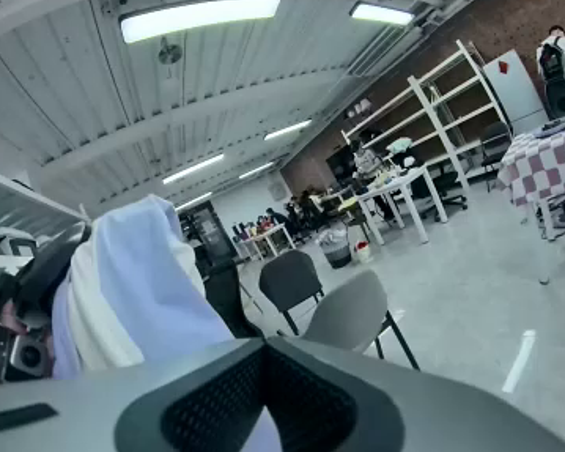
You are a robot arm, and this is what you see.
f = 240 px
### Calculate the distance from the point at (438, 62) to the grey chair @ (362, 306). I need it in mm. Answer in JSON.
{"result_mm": 4521}

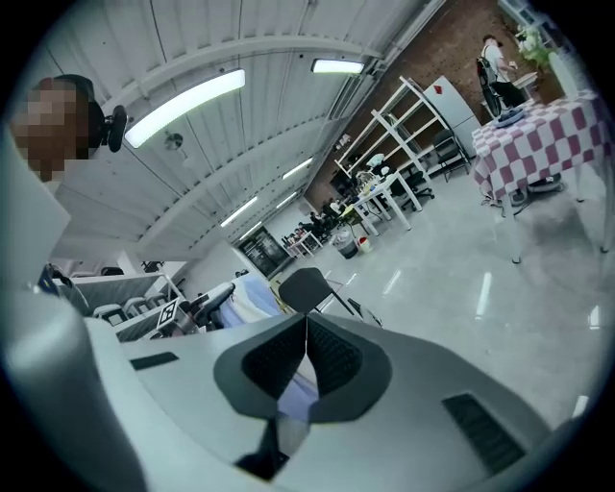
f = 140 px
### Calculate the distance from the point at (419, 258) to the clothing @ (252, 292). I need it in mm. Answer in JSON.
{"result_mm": 1715}

